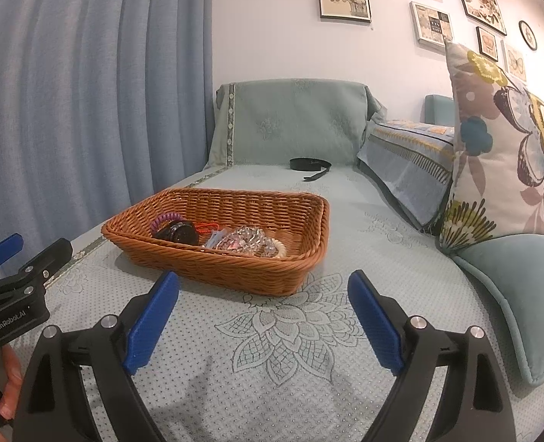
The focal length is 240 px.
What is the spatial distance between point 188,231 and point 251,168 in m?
0.75

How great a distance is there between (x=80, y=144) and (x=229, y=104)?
809mm

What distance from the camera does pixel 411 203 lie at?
466 millimetres

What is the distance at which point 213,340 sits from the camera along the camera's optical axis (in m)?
0.19

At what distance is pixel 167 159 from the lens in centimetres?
85.3

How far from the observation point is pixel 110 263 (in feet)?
0.97

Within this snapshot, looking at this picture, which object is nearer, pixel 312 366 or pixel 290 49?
pixel 312 366

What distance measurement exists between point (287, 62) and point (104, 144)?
1041 millimetres

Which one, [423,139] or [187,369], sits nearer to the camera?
[187,369]

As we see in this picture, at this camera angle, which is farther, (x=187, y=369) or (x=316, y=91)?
(x=316, y=91)

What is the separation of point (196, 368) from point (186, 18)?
4.416 feet

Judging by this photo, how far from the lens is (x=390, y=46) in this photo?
94.7 cm

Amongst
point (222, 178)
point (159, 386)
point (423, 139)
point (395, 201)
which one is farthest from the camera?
point (222, 178)

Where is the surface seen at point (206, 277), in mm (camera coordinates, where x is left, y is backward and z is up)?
(73, -254, -65)

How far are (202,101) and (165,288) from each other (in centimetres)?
123.5

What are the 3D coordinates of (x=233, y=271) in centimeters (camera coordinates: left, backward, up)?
(3.6, -22.2, -4.8)

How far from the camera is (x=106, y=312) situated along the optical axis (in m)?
0.20

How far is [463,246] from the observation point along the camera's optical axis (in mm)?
290

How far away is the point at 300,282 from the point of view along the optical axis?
230 millimetres

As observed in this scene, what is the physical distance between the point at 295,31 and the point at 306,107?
0.53 meters

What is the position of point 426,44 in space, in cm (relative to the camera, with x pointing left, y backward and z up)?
(-94.5, -87.5, 104.7)

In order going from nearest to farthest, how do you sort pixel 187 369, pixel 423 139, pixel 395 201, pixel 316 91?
pixel 187 369, pixel 423 139, pixel 395 201, pixel 316 91

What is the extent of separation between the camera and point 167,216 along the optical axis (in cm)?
30.5
